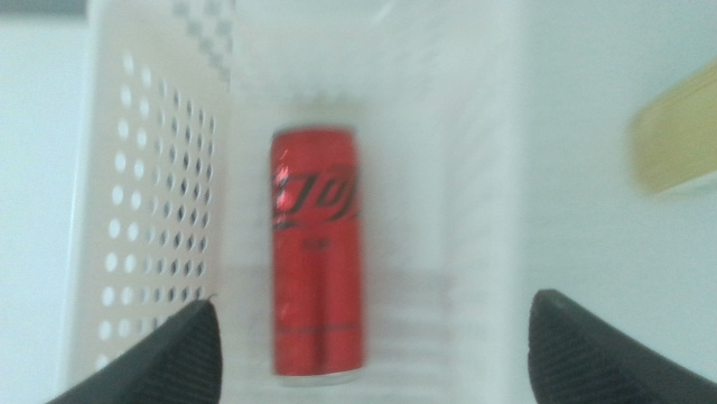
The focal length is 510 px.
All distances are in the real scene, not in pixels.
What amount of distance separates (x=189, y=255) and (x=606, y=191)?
0.869 feet

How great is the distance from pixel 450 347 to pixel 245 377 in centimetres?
12.6

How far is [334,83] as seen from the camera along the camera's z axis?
29.9 cm

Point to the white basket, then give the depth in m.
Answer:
(146, 225), 0.235 m

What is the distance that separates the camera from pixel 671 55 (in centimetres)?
34.5

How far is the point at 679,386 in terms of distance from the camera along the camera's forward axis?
0.248 ft

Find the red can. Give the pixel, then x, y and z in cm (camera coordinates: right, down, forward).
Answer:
(317,253), at (-2.1, 2.6, 26.5)

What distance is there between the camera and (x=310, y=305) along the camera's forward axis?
262mm

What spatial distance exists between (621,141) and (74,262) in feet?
1.064

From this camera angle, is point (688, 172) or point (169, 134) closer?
point (169, 134)

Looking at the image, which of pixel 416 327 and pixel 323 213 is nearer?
pixel 323 213

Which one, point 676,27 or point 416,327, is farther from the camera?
point 676,27

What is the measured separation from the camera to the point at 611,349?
88 mm

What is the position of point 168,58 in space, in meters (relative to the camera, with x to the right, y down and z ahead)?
(-0.091, -0.069, 0.246)

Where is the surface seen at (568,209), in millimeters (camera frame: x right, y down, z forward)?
(139, 5, 336)

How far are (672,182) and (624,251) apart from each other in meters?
0.053

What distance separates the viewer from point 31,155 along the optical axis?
32.2 centimetres

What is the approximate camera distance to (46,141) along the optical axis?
323 mm

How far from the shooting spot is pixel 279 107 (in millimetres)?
318
